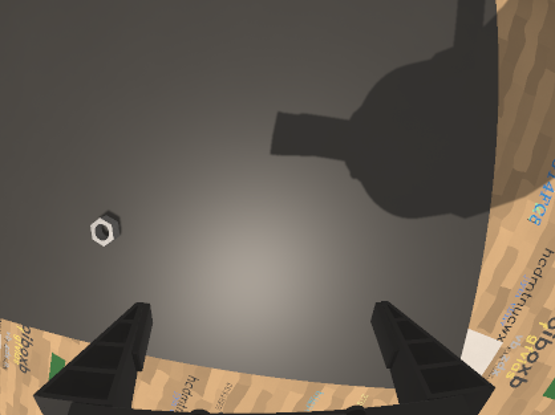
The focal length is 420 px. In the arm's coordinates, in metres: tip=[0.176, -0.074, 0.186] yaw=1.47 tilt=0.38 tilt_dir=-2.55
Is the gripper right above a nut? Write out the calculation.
Nut: at (98, 230)
Spot straight below the gripper: (297, 234)
Gap right in the picture ~ -0.124 m
Gap up in the picture ~ -0.006 m
Picture right, in the arm's axes = (cos(yaw), sin(yaw)) = (cos(1.47), sin(1.47)) = (0.101, 0.995)
Picture up, in the arm's axes = (-sin(yaw), cos(yaw)) = (-0.995, 0.101)
Move = gap right * picture right + gap up * picture up = -0.124 * (0.101, 0.995) + (-0.006) * (-0.995, 0.101) = (-0.007, -0.124) m
New position = tip + move = (0.176, -0.074) + (-0.007, -0.124) = (0.169, -0.198) m
Length of the move = sqrt((-0.007)**2 + (-0.124)**2) = 0.124 m
Lined up (within 0.02 m)? 0.124 >= 0.02, so no
